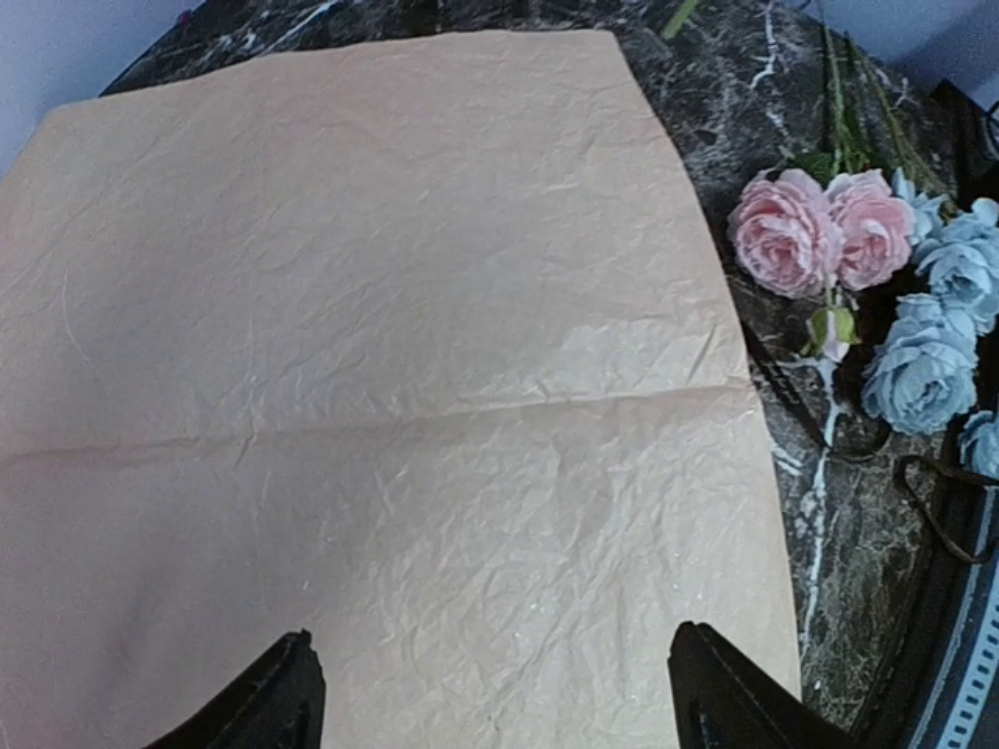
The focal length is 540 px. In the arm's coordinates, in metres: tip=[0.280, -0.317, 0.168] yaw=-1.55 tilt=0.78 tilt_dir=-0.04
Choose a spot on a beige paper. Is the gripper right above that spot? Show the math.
Beige paper: pixel (372, 359)
Where the gripper would land: (478, 606)
Offset right in the picture ≈ -0.051 m
Offset up in the picture ≈ 0.121 m
Picture right, in the arm's axes = (cos(yaw), sin(yaw)) = (cos(-1.55), sin(-1.55)) = (0.021, -1.000)
Picture up, in the arm's axes = (-sin(yaw), cos(yaw)) = (1.000, 0.021)
Move = offset right × picture right + offset up × picture up = -0.051 × (0.021, -1.000) + 0.121 × (1.000, 0.021) = (0.120, 0.054) m
Goal = tip + move = (0.280, -0.317) + (0.120, 0.054) = (0.400, -0.263) m
Distance to move = √(0.120² + 0.054²) = 0.132 m
Lined up (within 0.02 m)? 0.132 ≥ 0.02, so no
